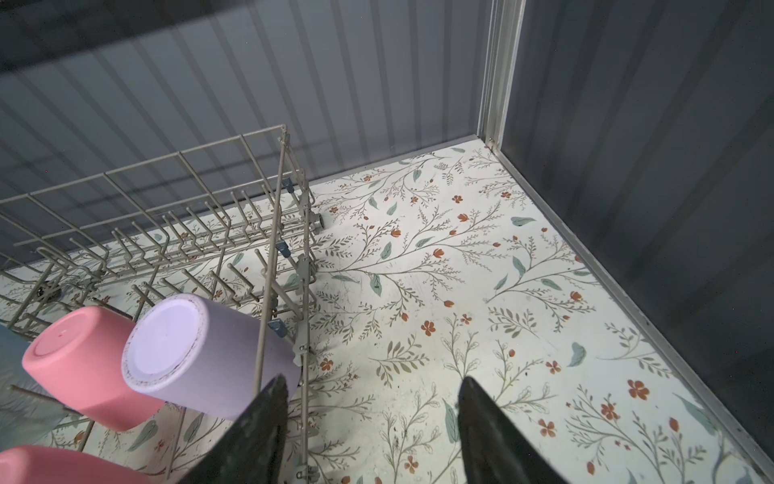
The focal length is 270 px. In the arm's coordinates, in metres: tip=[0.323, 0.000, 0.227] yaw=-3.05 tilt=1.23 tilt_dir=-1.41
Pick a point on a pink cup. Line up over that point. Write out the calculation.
Pink cup: pixel (71, 360)
Where the gripper would land: (411, 462)
Offset right in the image ≈ -0.264 m
Offset up in the image ≈ 0.056 m
Image right, in the arm's axes = (cos(yaw), sin(yaw)) = (cos(-3.05), sin(-3.05)) = (-0.996, -0.091)
Image up, in the arm's axes = (-sin(yaw), cos(yaw)) = (0.091, -0.996)
Move = offset right × image right + offset up × image up = -0.264 × (-0.996, -0.091) + 0.056 × (0.091, -0.996) = (0.268, -0.032) m
Goal = tip + move = (0.323, 0.000) + (0.268, -0.032) = (0.591, -0.032) m
Distance to move = √(0.268² + (-0.032)²) = 0.270 m
Lined up before the move (within 0.02 m)? 0.270 ≥ 0.02, so no
